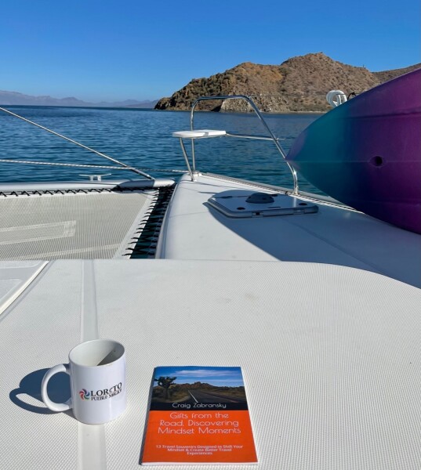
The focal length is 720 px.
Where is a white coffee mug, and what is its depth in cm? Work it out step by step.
Pixel: (92, 381)
Edge pixels: (78, 420), (110, 340)
Span in the image = sqrt((110 - 78)^2 + (420 - 340)^2) = 86 px
Physical span ≈ 12.8 cm
Depth = focal length * physical span / span in the image = 720 * 12.8 / 86 = 107.2 cm
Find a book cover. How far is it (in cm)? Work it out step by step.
Pixel: (198, 417)
Edge pixels: (149, 412), (251, 424)
Span in the image = sqrt((251 - 149)^2 + (424 - 412)^2) = 103 px
Physical span ≈ 15.6 cm
Depth = focal length * physical span / span in the image = 720 * 15.6 / 103 = 109.0 cm
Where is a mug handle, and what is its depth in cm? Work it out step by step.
Pixel: (45, 388)
Edge pixels: (54, 366), (55, 410)
Span in the image = sqrt((55 - 54)^2 + (410 - 366)^2) = 44 px
Physical span ≈ 6.7 cm
Depth = focal length * physical span / span in the image = 720 * 6.7 / 44 = 109.6 cm
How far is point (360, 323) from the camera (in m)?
1.457
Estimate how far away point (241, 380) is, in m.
1.212
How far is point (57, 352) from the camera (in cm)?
129.1
